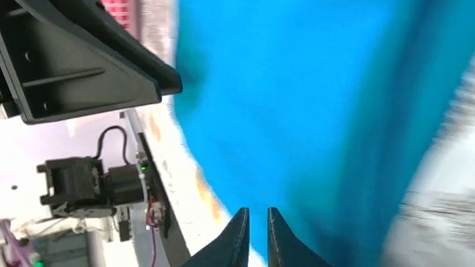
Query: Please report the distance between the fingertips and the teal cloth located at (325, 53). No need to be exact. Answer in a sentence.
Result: It's 7 centimeters.
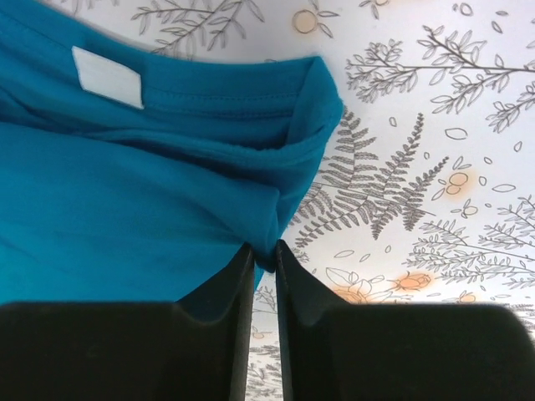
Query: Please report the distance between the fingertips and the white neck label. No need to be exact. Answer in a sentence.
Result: It's 10 centimeters.
